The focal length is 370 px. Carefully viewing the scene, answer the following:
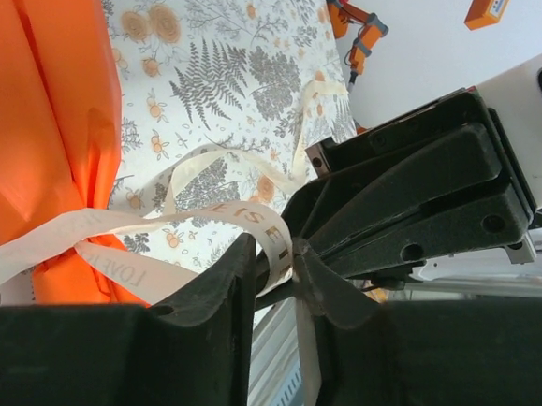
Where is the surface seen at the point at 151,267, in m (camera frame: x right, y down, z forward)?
(-0.061, 0.033, 0.187)

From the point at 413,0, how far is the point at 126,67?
627mm

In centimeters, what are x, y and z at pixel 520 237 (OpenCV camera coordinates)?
(9.4, 1.3, 13.7)

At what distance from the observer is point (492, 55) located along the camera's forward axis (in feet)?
2.271

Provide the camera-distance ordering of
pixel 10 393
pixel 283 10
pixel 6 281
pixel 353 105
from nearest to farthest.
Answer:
pixel 10 393 → pixel 6 281 → pixel 283 10 → pixel 353 105

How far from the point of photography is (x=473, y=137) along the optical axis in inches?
5.26

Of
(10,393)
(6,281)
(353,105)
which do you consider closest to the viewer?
(10,393)

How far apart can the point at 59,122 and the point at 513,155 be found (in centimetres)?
24.0

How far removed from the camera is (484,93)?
15.5 centimetres

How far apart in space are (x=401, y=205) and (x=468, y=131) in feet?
0.121

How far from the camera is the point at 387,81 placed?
803 mm

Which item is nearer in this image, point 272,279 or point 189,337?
point 189,337

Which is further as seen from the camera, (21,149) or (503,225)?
(21,149)

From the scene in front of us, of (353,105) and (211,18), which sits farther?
(353,105)

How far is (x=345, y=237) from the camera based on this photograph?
15.4cm

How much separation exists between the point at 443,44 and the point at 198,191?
0.612 meters

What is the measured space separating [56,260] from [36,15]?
0.474 feet

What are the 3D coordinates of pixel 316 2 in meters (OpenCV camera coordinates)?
(0.088, -0.386, 0.694)

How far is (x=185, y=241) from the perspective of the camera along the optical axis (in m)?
0.386

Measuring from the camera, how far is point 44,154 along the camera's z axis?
209 mm

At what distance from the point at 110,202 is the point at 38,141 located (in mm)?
119

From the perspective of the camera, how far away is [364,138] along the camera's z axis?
18.6 cm

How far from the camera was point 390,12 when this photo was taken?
743 millimetres
